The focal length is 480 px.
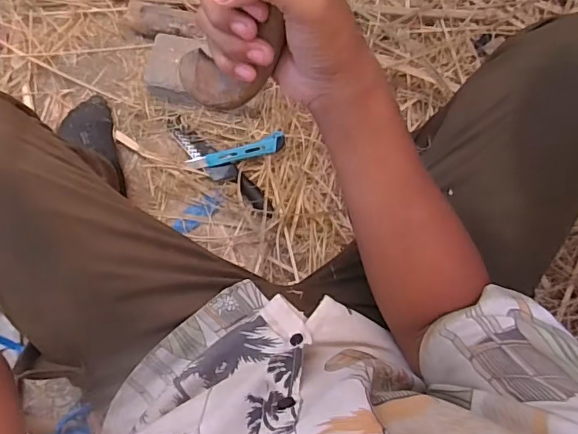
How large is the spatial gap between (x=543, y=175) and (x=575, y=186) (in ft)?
0.122

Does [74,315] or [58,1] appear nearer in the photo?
[74,315]

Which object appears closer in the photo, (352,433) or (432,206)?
(352,433)

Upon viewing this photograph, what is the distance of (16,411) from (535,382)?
0.303 metres

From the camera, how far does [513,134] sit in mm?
396

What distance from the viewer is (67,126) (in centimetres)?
85.1

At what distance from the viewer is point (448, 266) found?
13.79 inches

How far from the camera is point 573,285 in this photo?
75.3 cm

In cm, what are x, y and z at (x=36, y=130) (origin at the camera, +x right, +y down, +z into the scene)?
(-22.4, -7.7, 42.7)

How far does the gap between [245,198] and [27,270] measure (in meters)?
0.454

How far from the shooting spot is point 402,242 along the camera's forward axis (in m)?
0.348

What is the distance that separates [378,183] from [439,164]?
143 mm

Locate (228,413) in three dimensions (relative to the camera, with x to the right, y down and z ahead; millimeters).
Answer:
(-35, 113, 276)

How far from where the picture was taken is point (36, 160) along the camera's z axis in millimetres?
402

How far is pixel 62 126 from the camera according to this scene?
85.9cm

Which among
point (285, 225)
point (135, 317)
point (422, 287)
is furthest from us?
point (285, 225)

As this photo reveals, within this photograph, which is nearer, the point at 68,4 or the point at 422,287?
the point at 422,287

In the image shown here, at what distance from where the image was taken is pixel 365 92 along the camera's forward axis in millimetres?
311

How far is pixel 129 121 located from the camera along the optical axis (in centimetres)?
85.2

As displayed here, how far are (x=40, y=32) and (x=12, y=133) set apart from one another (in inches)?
24.16

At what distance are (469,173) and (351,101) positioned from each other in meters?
0.163

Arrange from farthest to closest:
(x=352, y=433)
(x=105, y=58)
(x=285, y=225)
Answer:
(x=105, y=58)
(x=285, y=225)
(x=352, y=433)

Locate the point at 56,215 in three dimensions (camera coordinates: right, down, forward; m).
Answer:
(-0.192, -0.001, 0.397)
